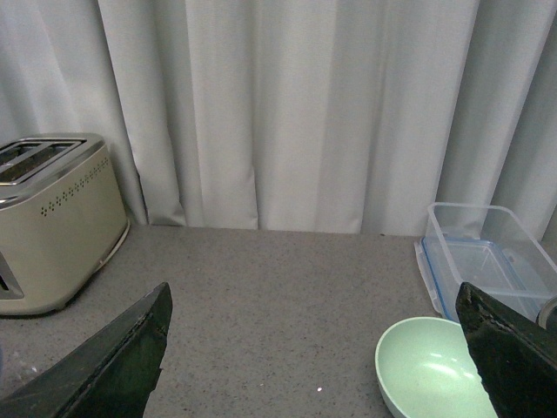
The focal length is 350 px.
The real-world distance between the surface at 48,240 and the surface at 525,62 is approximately 27.0 inches.
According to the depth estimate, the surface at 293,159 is 22.9 inches from the camera.
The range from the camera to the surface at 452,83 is 19.7 inches.
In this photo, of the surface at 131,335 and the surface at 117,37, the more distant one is the surface at 117,37.
